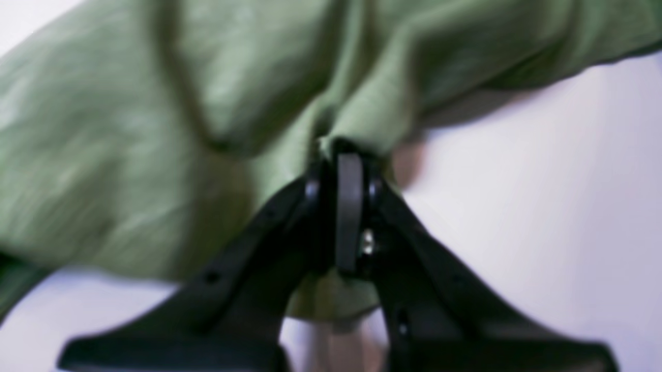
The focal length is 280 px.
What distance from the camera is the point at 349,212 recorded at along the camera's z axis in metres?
0.090

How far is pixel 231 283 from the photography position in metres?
0.059

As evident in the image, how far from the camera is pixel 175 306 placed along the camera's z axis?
0.054 m

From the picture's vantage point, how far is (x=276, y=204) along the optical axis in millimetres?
85

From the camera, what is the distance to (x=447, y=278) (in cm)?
6.1

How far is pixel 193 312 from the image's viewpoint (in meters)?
0.053

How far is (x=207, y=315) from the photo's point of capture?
5.3 cm

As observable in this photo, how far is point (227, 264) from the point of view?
0.064 m

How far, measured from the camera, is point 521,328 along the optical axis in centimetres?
5.2
